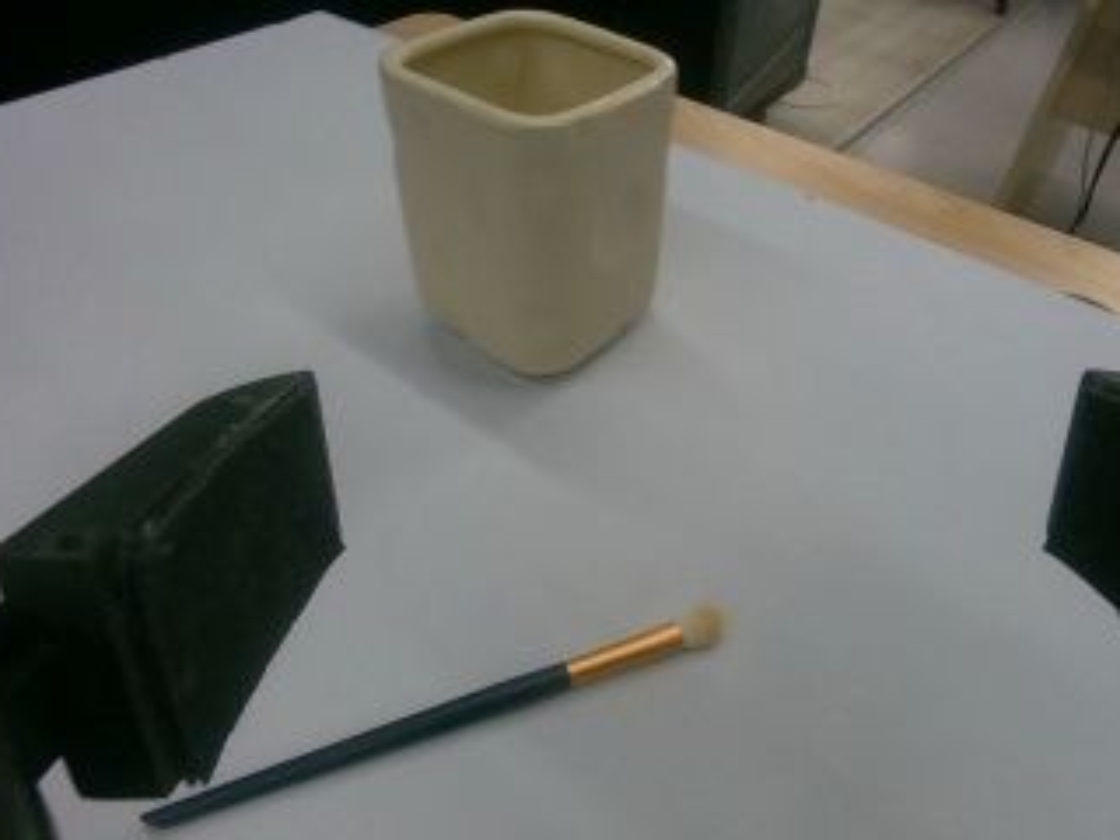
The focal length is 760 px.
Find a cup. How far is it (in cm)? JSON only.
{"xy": [530, 96], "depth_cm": 30.3}
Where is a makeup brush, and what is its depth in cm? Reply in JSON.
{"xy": [694, 631], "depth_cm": 22.6}
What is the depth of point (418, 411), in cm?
28.8
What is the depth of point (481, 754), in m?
0.20
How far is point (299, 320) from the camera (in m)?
0.32
